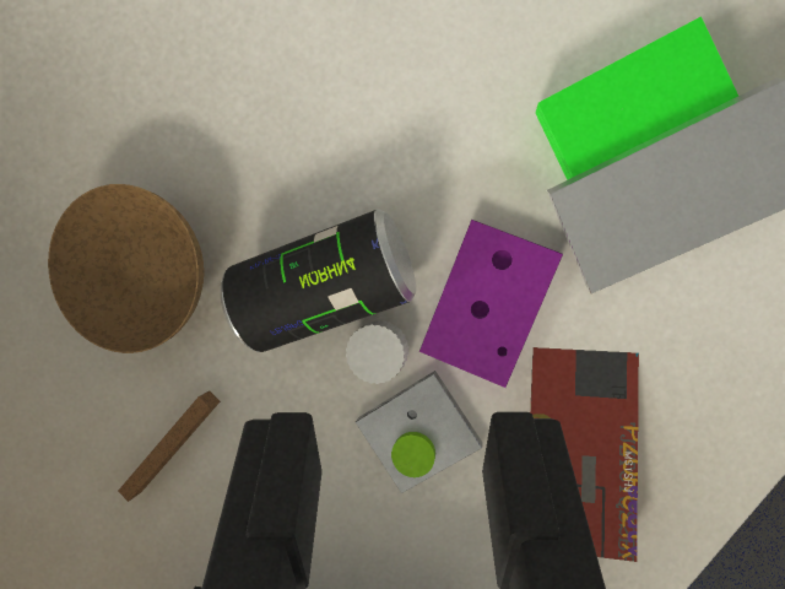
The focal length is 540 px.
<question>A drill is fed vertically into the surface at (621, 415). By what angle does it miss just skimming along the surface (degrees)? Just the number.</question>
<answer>78</answer>
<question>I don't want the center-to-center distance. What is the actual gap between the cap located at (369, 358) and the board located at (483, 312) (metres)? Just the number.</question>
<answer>0.009</answer>
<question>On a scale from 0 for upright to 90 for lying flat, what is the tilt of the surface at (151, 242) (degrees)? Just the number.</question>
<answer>90</answer>
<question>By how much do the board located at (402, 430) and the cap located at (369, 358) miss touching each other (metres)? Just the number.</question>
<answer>0.014</answer>
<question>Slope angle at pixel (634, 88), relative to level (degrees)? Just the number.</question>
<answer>0</answer>
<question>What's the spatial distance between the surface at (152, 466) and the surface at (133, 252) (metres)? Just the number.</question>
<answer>0.175</answer>
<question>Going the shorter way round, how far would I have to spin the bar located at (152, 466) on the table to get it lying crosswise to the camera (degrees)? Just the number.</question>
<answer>48</answer>
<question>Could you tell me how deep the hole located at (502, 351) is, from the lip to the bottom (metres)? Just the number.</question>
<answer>0.007</answer>
